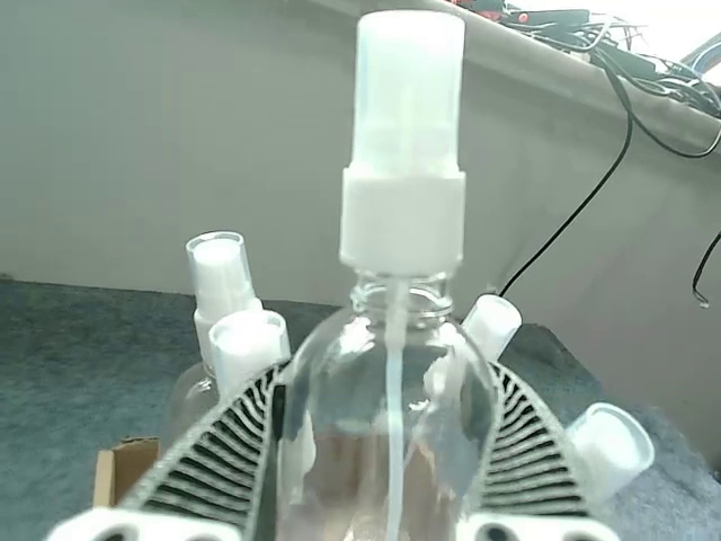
Operator: Work out how far the spot at pixel (8, 491) is from the camera's viewpoint.
[1] 22 cm
[2] 15 cm
[3] 10 cm
Robot: 1
Operator: Work out how far the spot at pixel (641, 517) is from the camera's viewpoint.
[1] 33 cm
[2] 17 cm
Robot: 1
Operator: Work out how far the spot at pixel (592, 222) is from the camera's viewpoint.
[1] 426 cm
[2] 54 cm
[3] 214 cm
[4] 108 cm
Robot: 2
Operator: Work out how far the spot at pixel (82, 391) is from the camera's viewpoint.
[1] 29 cm
[2] 18 cm
[3] 7 cm
[4] 11 cm
Robot: 1
